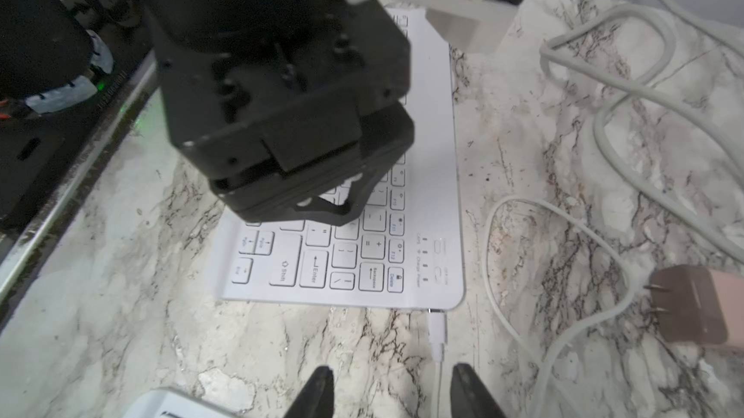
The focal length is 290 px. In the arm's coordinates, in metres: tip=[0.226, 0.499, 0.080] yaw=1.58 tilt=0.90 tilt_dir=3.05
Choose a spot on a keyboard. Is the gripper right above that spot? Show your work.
Keyboard: pixel (390, 259)
Where the gripper would land: (369, 374)
Gap right in the image ≈ 0.010 m
Gap up in the image ≈ 0.060 m
Image right, in the arm's axes = (cos(yaw), sin(yaw)) = (cos(1.58), sin(1.58)) = (-0.009, 1.000)
Image up, in the arm's axes = (-sin(yaw), cos(yaw)) = (-1.000, -0.009)
Move = gap right * image right + gap up * image up = 0.010 * (-0.009, 1.000) + 0.060 * (-1.000, -0.009) = (-0.060, 0.009) m
New position = tip + move = (0.226, 0.499) + (-0.060, 0.009) = (0.166, 0.508) m
Distance to move = sqrt((-0.060)^2 + 0.009^2) = 0.061 m
Lined up (within 0.02 m)? 0.061 >= 0.02, so no
